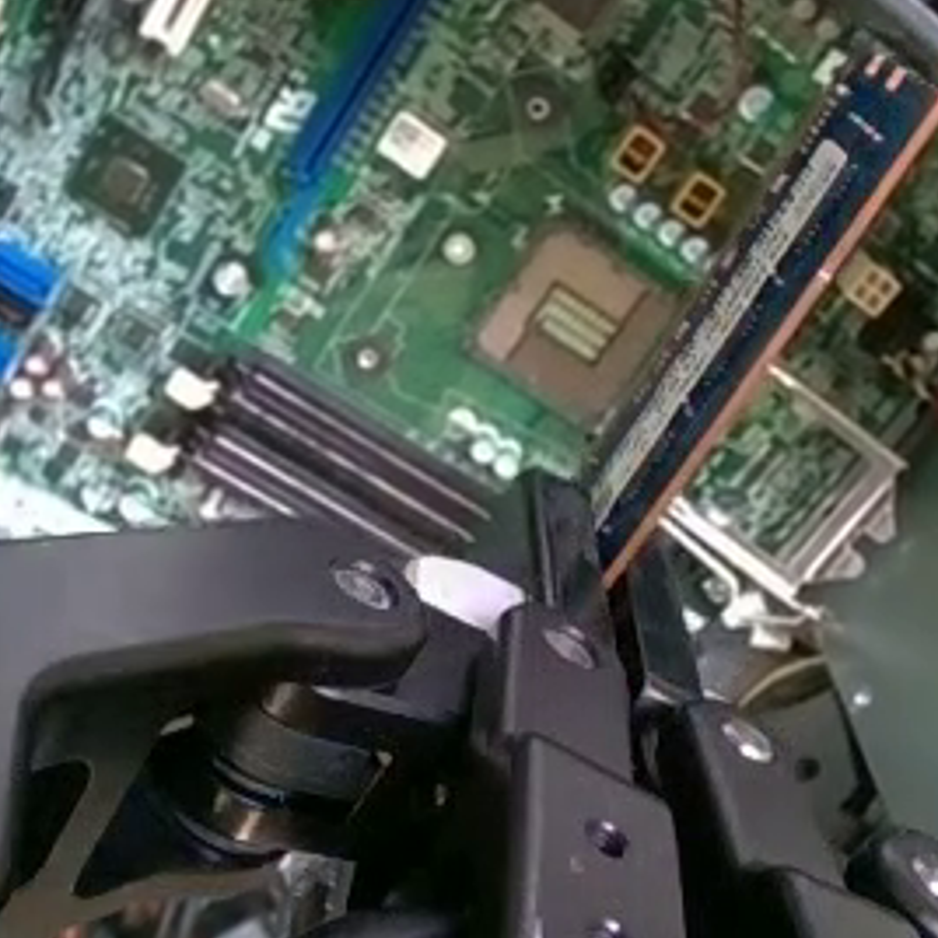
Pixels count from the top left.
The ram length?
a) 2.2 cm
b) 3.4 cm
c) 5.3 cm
c

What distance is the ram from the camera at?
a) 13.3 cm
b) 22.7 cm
a

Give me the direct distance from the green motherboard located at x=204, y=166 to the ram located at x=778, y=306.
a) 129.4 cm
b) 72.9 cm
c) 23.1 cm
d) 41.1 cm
c

